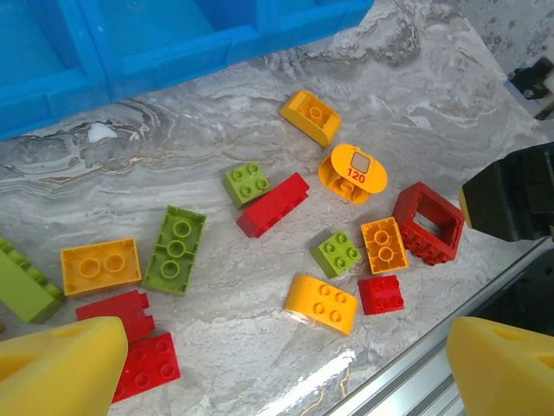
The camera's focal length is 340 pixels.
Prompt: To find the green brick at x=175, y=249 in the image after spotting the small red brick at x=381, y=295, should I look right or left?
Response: Left

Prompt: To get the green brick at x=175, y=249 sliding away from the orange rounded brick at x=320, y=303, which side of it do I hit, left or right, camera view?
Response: Right

